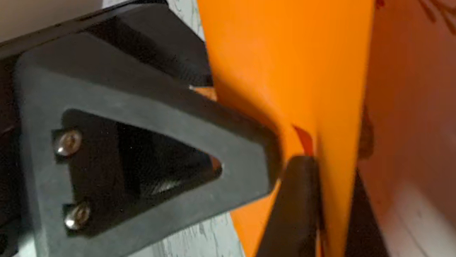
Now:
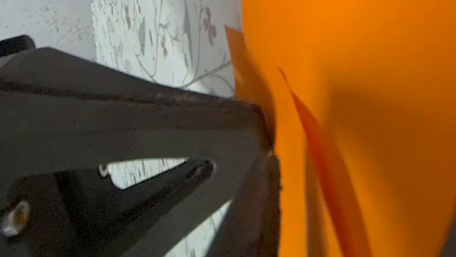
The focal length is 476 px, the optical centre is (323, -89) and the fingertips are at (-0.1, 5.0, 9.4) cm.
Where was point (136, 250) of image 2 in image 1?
[158, 214]
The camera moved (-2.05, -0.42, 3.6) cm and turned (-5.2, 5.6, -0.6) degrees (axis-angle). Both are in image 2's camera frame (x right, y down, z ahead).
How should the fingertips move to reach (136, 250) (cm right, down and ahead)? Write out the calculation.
Same point in image 1: (158, 214)
Lens distortion: small
Corrected for the turn = (158, 214) rotated by (5.2, -5.6, 0.6) degrees = (111, 165)
Shift in y = 165 - 250 = -85 px
Pixels from centre = 165 - (-89) = 254 px
Depth = (focal length * move down - pixels from centre * move ahead) / shift = (476 * (-0.42) - 254 * 3.6) / (-85) = (-199.92 - 914.4) / (-85) = -1114.32 / (-85) = 13.1 cm
Right of the camera: about -5.2 cm
Down from the camera: about 8.8 cm
Offset = (right, down, depth) - fingertips = (-5.2, 8.8, 13.1) - (-0.1, 5.0, 9.4) = (-5.1, 3.8, 3.7) cm
Between the fingers? no
